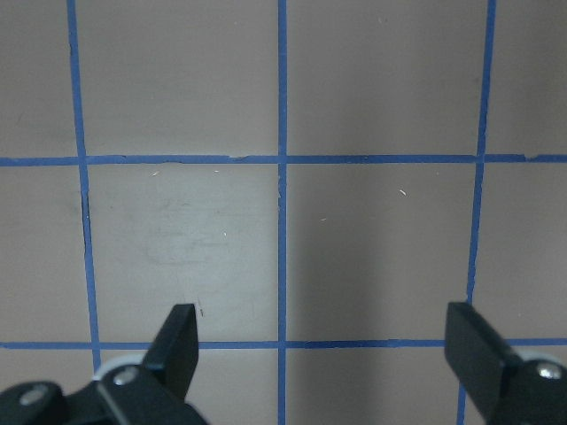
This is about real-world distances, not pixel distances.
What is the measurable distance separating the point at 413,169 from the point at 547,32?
0.222m

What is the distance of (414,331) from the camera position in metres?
0.540

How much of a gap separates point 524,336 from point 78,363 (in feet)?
1.919

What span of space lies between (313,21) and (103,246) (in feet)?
1.220

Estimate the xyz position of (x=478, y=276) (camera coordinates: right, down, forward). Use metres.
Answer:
(0.241, 0.084, 0.530)

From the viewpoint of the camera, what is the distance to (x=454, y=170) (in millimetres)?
508

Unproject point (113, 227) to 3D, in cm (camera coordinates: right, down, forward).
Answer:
(-21.9, 2.0, 51.3)

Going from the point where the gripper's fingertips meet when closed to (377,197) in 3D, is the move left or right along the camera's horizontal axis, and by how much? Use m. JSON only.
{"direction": "right", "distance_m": 0.096}

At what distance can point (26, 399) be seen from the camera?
89 mm

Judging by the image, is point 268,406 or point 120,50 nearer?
point 120,50

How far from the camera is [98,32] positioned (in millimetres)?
478

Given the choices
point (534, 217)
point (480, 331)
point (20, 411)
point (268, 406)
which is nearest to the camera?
point (20, 411)

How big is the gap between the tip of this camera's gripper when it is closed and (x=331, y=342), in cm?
40.6

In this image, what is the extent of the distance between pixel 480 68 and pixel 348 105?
0.162 metres

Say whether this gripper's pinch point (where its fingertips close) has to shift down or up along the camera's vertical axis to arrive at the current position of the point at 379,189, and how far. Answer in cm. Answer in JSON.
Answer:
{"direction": "up", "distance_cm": 6.6}

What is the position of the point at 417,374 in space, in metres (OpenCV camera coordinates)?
(0.169, 0.218, 0.550)

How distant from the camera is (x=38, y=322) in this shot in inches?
20.88

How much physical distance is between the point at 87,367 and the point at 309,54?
486mm

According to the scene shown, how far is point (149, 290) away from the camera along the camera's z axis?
0.526 m

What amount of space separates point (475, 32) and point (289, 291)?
38.3 cm

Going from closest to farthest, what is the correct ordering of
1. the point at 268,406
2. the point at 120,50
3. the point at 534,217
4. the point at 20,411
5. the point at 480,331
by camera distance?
the point at 20,411 < the point at 480,331 < the point at 120,50 < the point at 534,217 < the point at 268,406

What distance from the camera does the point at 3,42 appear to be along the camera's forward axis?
0.477 metres

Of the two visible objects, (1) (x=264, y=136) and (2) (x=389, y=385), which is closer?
(1) (x=264, y=136)

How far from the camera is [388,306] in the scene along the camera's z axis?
534mm

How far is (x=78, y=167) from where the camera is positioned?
50.1 cm

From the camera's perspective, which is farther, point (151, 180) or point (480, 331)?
point (151, 180)

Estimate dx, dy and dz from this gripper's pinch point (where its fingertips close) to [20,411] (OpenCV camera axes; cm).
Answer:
(-6.8, 0.4, -7.3)
